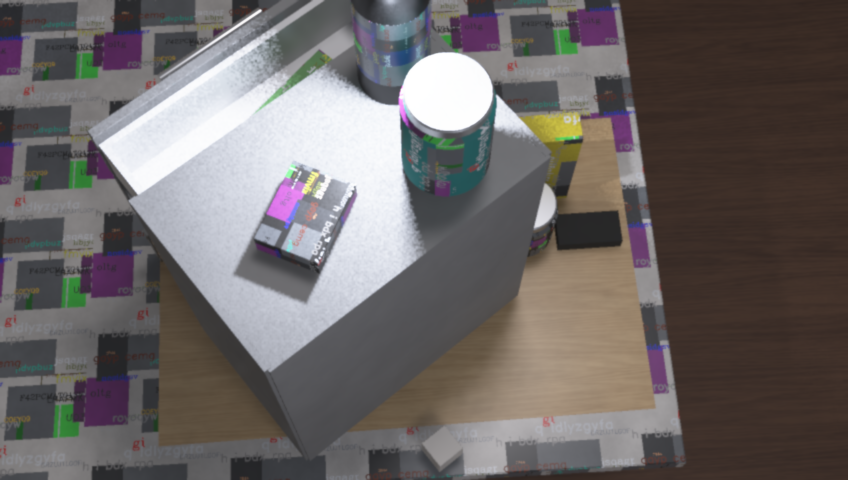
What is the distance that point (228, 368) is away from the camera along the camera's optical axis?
1.511 meters

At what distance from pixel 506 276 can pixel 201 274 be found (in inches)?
17.57

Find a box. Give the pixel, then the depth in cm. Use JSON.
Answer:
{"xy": [588, 230], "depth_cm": 156.3}

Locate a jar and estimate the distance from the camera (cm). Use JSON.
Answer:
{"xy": [447, 124], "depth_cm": 101.7}

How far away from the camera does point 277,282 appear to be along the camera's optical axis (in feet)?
3.629

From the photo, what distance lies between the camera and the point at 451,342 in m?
1.496

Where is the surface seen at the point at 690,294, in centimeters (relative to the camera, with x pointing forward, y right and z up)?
(239.4, 55.7, -11.4)

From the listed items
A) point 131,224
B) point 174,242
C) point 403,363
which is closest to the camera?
point 174,242

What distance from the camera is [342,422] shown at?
1425mm

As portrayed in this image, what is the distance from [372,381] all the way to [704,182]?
1.340m

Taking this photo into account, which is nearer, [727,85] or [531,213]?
[531,213]

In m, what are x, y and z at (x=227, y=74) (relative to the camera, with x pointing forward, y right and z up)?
(1.239, -0.212, 0.179)

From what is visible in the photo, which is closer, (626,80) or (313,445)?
(313,445)

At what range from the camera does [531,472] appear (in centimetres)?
146.7

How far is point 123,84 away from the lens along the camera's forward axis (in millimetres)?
1671

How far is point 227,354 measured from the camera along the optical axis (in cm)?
142.1

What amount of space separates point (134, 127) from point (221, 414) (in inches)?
17.77

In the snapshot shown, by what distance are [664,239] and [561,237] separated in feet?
3.083

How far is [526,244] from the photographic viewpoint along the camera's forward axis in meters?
1.367
